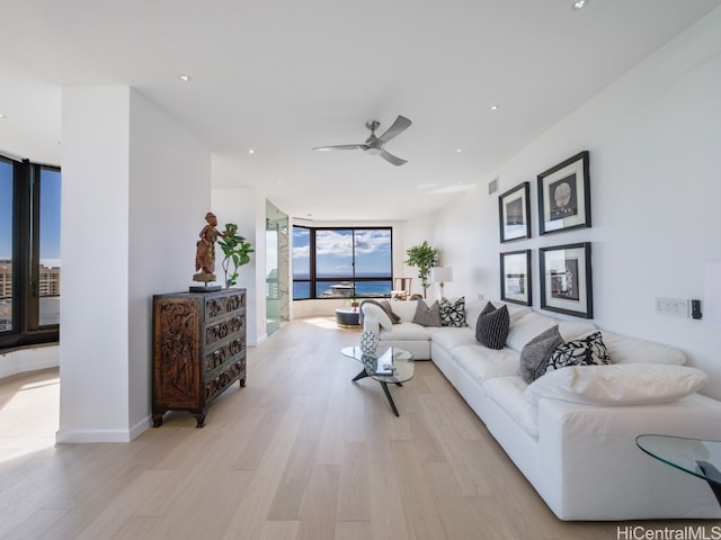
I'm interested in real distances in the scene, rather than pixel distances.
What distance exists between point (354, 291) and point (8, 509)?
8.44 m

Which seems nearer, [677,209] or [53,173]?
[677,209]

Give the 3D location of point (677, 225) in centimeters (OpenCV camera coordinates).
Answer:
(214, -30, 216)

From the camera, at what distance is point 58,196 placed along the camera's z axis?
15.4ft

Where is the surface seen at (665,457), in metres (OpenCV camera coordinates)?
(1.23, 0.76, 1.30)

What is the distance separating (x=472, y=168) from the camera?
15.9ft

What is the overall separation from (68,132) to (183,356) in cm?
210

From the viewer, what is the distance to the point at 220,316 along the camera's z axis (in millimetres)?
3217

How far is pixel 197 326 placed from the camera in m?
2.84

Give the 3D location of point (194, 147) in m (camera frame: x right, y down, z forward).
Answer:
(-1.88, -1.38, 3.63)

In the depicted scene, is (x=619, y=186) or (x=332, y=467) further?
(x=619, y=186)

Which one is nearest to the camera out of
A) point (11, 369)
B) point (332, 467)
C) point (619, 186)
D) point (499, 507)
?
point (499, 507)

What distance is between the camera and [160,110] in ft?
9.89

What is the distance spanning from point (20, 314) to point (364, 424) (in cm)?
511

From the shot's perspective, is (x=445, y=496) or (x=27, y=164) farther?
(x=27, y=164)

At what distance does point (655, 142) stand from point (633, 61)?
630 mm

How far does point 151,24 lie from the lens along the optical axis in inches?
77.4

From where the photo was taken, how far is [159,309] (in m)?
2.84

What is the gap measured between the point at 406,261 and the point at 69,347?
7.78m

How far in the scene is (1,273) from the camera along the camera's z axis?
14.1 feet

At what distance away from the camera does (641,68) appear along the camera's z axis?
93.1 inches

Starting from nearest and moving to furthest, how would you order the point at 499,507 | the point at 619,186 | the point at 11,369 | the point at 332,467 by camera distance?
the point at 499,507
the point at 332,467
the point at 619,186
the point at 11,369

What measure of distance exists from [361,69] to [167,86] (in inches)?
63.2
